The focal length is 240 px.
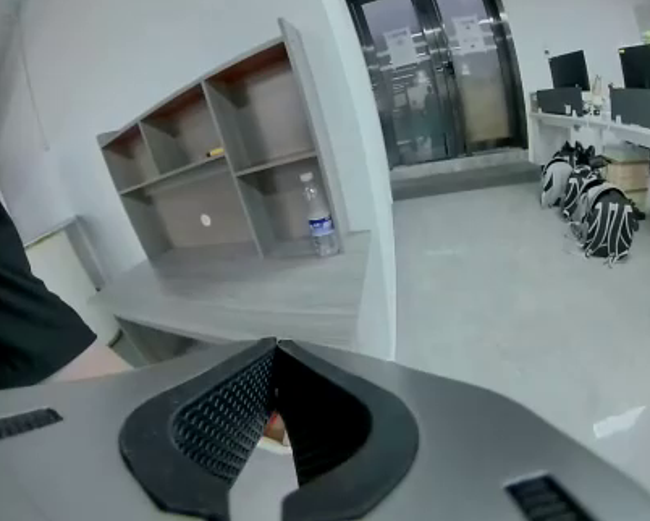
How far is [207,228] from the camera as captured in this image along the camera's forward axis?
89.3 cm

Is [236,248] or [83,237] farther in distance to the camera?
[83,237]

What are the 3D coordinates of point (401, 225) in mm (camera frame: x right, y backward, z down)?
(745, -2351, -320)

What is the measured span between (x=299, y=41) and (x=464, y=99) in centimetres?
291.4

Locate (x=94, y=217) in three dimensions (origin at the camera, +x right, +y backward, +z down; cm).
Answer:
(-135.2, -105.2, -20.4)

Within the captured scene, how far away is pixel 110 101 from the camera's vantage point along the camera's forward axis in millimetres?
643

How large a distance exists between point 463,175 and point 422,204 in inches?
28.47

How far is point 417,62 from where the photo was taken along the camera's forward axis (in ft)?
7.468

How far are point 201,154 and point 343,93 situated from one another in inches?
20.22

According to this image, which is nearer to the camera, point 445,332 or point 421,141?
point 445,332

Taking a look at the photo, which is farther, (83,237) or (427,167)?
(427,167)

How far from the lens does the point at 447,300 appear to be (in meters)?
1.451

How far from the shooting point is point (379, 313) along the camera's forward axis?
0.877m

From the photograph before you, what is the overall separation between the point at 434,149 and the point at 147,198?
3.093 metres

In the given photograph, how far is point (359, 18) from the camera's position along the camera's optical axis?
2.102 metres

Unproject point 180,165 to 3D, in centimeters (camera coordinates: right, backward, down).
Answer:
(-51.0, -72.7, -32.7)

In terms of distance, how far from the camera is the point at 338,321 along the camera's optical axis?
0.466 m

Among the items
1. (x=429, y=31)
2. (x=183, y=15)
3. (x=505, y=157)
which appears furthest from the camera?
(x=505, y=157)

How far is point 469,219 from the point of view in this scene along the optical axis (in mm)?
2132

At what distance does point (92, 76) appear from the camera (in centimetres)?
58.7

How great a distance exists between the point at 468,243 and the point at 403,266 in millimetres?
563

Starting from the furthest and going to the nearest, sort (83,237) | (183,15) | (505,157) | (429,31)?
(505,157)
(429,31)
(83,237)
(183,15)

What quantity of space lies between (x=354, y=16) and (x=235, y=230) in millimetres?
3125
